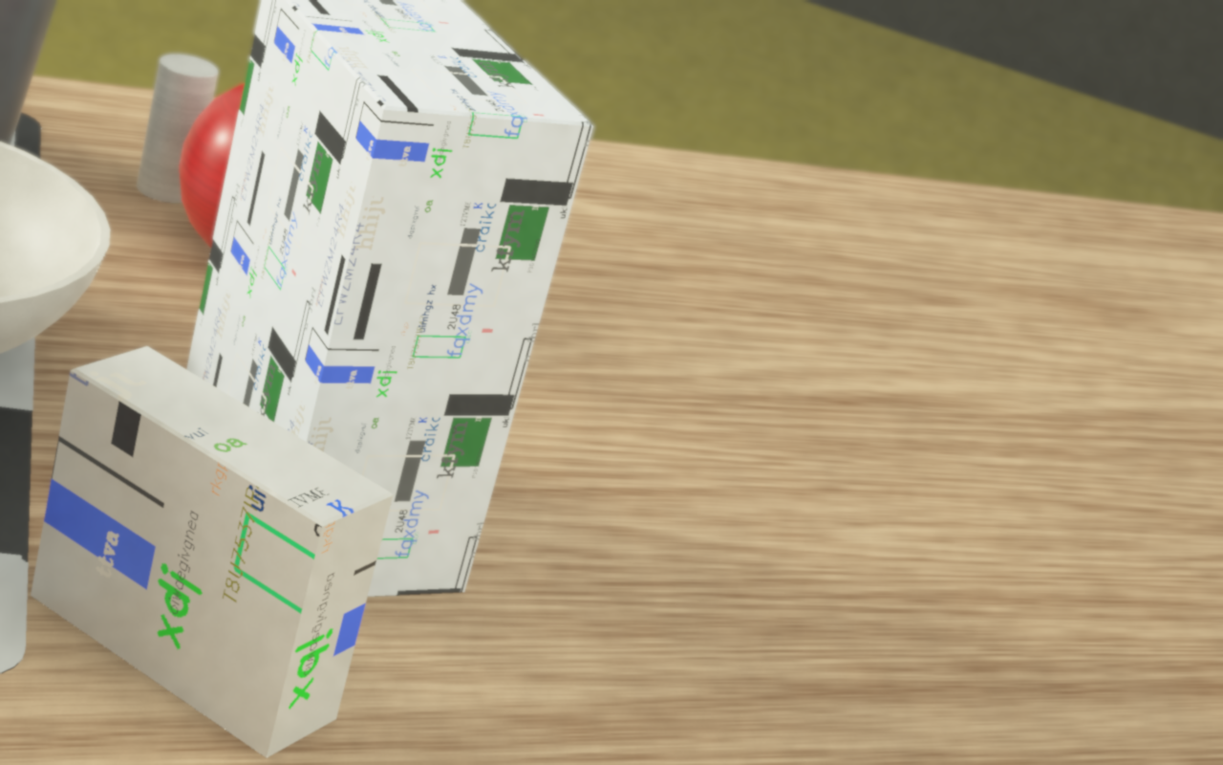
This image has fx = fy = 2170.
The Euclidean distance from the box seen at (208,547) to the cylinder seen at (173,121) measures 13.0 inches.
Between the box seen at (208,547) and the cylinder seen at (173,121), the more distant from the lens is the cylinder.
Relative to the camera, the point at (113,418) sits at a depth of 22.2 inches.
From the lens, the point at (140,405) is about 22.1 inches away.
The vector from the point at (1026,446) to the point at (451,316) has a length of 13.5 inches.
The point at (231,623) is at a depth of 22.0 inches.
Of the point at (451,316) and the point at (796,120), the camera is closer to the point at (451,316).
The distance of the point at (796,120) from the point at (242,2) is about 33.0 inches.
